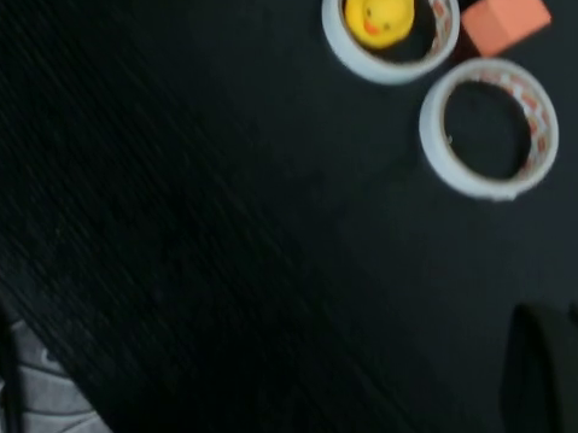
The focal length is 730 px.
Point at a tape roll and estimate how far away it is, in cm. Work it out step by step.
Pixel: (503, 74)
Edge pixels: (452, 70), (525, 190)
Apparent size = √((525 − 452)² + (190 − 70)²) = 140 px
True size ≈ 9.3 cm
Distance = focal length × true size ÷ apparent size = 730 × 9.3 ÷ 140 = 48.5 cm
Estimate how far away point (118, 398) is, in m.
0.41
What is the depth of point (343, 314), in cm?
45.7
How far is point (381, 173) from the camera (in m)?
0.48
